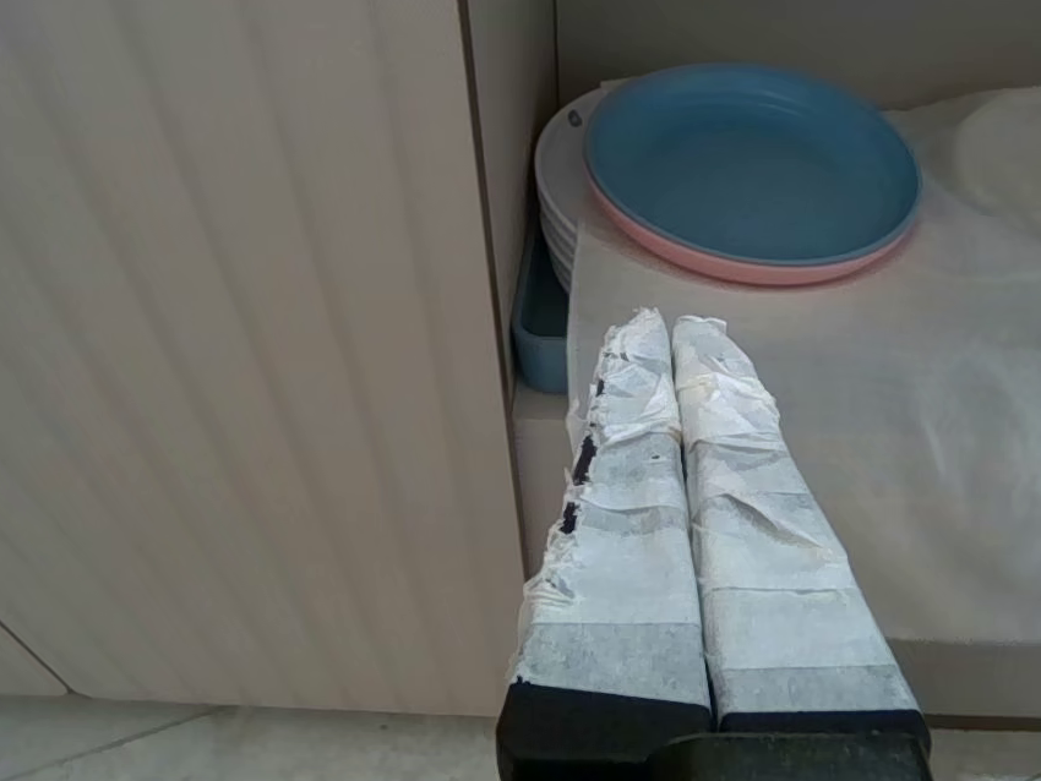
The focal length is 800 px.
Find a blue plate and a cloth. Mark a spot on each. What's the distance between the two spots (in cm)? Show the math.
Blue plate: pixel (755, 168), depth ~ 47.5 cm
Cloth: pixel (982, 457), depth ~ 42.0 cm
Gap in the image plane ~ 20.2 cm
Depth gap = 47.5 - 42.0 = 5.5 cm
Straight-line distance = sqrt(gap in the image plane**2 + depth gap**2) = sqrt(20.2**2 + 5.5**2) = 20.9 cm
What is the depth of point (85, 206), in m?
0.311
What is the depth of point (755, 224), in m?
0.434
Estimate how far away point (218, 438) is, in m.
0.408
